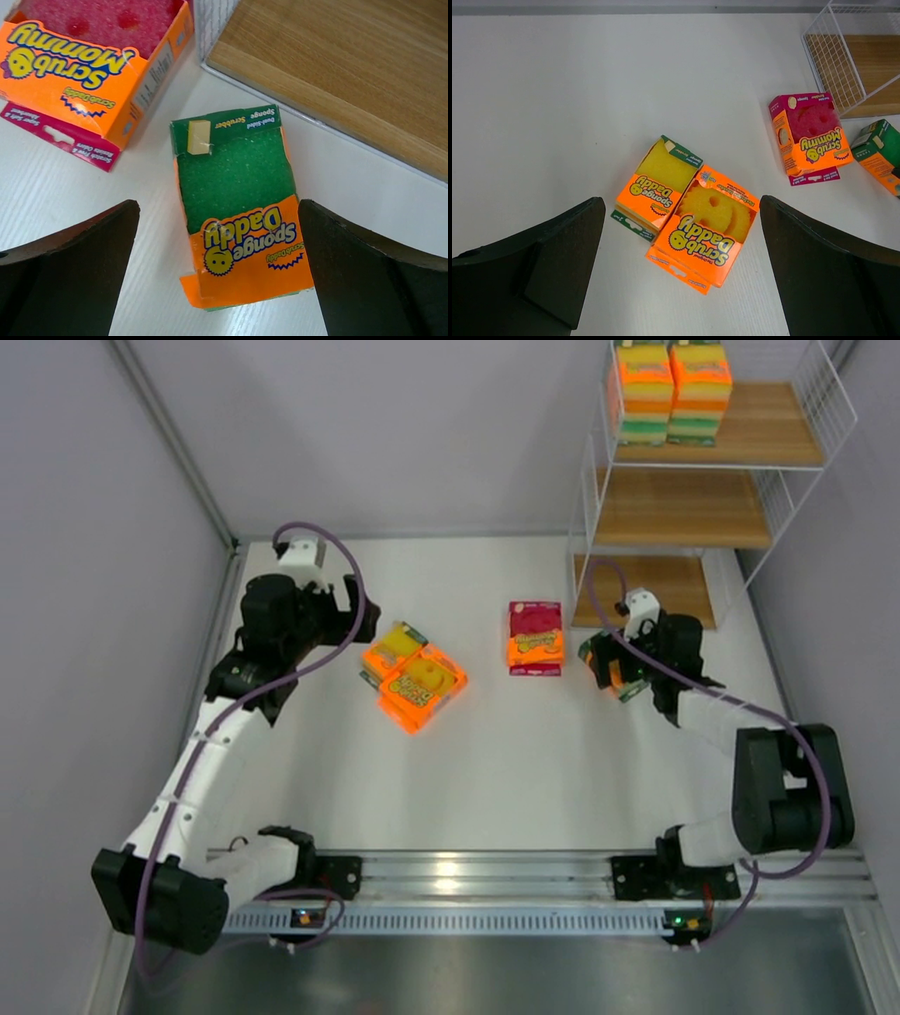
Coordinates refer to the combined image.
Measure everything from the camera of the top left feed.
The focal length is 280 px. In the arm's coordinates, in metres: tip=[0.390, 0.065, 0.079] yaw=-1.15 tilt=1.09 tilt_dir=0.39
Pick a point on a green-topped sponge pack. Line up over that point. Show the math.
Green-topped sponge pack: at (238, 211)
Where the gripper would land: (216, 209)
Gap right in the picture ≈ 0.014 m
Gap up in the picture ≈ -0.001 m
Picture right, in the arm's axes = (cos(yaw), sin(yaw)) = (cos(-1.15), sin(-1.15)) = (0.408, -0.913)
Picture up, in the arm's axes = (-sin(yaw), cos(yaw)) = (0.913, 0.408)
Move = gap right * picture right + gap up * picture up = 0.014 * (0.408, -0.913) + (-0.001) * (0.913, 0.408) = (0.005, -0.013) m
Target = tip + move = (0.390, 0.065) + (0.005, -0.013) = (0.395, 0.052) m
Distance to move = sqrt(0.005^2 + (-0.013)^2) = 0.014 m
Lined up already (within 0.02 m)? 0.014 < 0.02, so yes
